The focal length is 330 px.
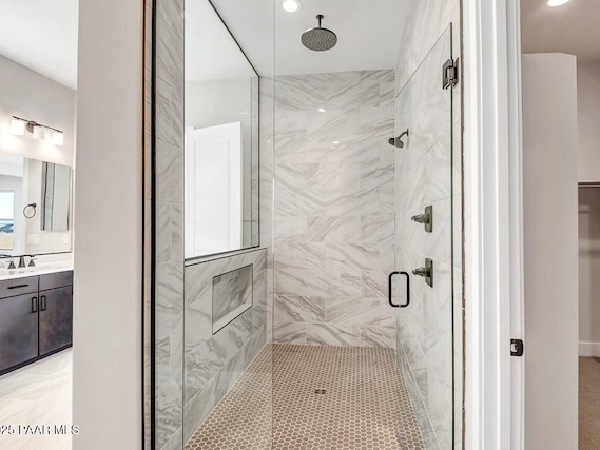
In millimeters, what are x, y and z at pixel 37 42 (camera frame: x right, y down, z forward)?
(-2060, -1436, 2671)

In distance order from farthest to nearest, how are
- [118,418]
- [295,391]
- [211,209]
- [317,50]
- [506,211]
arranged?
1. [317,50]
2. [295,391]
3. [211,209]
4. [118,418]
5. [506,211]

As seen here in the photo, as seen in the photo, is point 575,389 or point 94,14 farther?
point 94,14

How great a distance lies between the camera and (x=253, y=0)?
5.44ft

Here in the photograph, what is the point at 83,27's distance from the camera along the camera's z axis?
118 centimetres

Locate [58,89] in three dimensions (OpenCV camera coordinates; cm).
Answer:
(-234, -132, 329)

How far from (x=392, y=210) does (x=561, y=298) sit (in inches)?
81.0

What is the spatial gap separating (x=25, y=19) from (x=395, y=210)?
3.11 metres

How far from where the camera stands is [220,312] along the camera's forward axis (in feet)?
5.66

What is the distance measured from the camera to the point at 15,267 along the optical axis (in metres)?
2.93

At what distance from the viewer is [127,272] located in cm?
117

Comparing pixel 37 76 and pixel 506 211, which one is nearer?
pixel 506 211

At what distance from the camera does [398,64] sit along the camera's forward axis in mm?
2717

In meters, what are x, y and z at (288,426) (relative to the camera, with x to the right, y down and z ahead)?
(-0.06, 1.09, 1.78)

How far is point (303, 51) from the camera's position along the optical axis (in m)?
2.69

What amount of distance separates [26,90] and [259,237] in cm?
259

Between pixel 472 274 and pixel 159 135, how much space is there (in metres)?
1.15

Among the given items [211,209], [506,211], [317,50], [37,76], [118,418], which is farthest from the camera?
[37,76]

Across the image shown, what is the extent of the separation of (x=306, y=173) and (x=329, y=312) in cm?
132

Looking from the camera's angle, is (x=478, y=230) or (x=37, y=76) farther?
(x=37, y=76)

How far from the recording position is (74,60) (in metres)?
2.94

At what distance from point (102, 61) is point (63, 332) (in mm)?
2692

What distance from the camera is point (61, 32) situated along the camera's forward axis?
8.39ft
